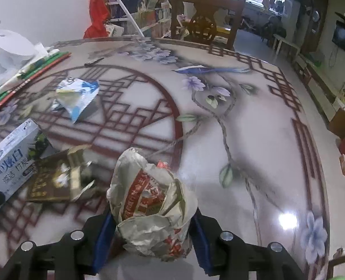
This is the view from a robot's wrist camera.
- the brown pack @ (x=55, y=178) distance from lens: 139 millimetres
- farther from lens, the crumpled red-and-white paper bag @ (x=151, y=203) or the wooden chair @ (x=205, y=22): the wooden chair
- farthest of point (x=251, y=33) and the round glossy table @ (x=250, y=167): point (x=251, y=33)
